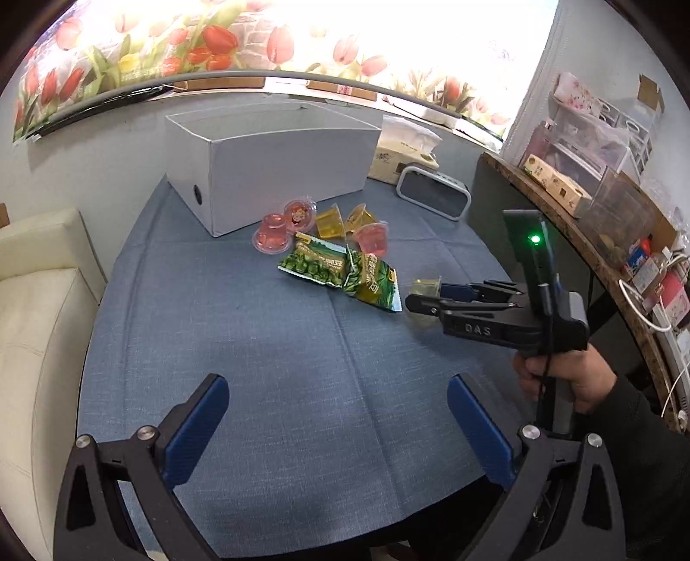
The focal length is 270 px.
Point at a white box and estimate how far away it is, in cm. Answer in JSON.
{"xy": [238, 162], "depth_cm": 23.8}
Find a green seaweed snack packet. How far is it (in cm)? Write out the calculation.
Location: (315, 260)
Opposite edges: (292, 252), (344, 270)
Size in pixels = √((344 - 292)² + (270 - 252)²) = 55 px
True size ≈ 5.7 cm
Distance = focal length × true size / size in pixels = 270 × 5.7 / 55 = 28.0 cm
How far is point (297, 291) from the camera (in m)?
0.264
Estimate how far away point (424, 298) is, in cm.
25.2
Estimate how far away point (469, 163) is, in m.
0.701
